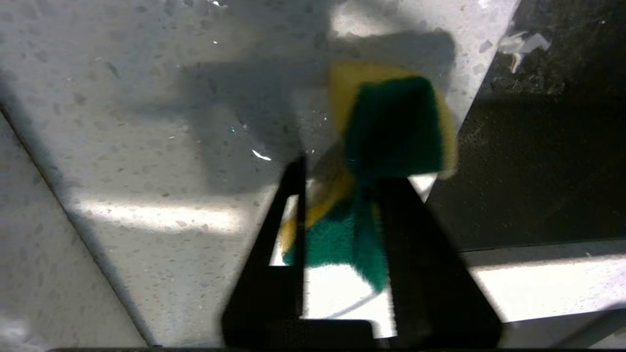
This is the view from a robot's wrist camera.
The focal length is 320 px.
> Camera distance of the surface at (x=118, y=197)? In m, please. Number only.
0.130
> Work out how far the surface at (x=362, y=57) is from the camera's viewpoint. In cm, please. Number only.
11.1
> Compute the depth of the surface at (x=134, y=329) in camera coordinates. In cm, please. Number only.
18.8
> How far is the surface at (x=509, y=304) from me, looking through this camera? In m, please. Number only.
0.258
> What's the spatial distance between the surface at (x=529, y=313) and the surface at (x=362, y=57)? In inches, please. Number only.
11.4
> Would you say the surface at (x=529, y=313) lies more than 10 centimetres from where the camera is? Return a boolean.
true
